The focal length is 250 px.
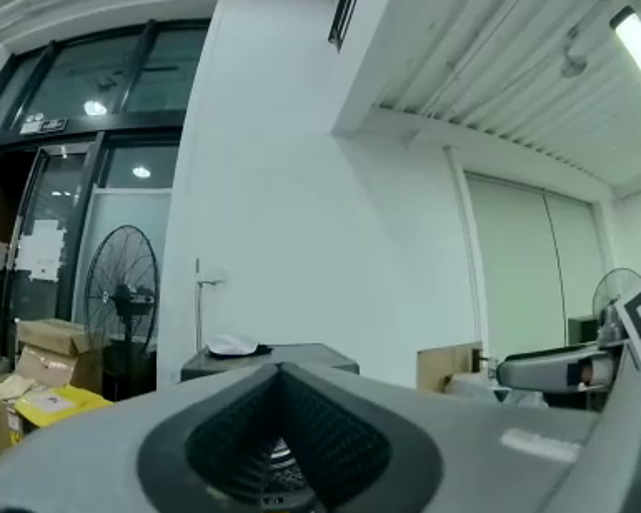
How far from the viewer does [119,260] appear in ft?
4.918

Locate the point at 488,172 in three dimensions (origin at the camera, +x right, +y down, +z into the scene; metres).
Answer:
(1.812, -0.854, 2.437)

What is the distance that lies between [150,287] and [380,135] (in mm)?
2208

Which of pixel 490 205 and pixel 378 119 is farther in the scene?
pixel 490 205

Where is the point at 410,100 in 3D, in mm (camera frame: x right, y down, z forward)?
(798, -1283, 1900)

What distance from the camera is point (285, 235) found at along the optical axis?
162.5 cm

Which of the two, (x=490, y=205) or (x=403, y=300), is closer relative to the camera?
(x=403, y=300)

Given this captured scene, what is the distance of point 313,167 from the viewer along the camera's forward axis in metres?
1.779

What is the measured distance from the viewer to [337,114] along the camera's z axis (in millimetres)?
1709

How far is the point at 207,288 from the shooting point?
1431mm

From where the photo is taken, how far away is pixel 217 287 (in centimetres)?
145.1

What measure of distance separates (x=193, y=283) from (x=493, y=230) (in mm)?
2677

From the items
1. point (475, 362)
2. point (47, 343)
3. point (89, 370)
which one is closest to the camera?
point (47, 343)

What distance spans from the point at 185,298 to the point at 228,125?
1316 mm

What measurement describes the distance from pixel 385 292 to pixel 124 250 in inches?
76.97

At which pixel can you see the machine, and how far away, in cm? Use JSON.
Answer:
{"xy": [287, 355], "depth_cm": 99.6}

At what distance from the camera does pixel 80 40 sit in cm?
176.0

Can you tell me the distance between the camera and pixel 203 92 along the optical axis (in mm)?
1682
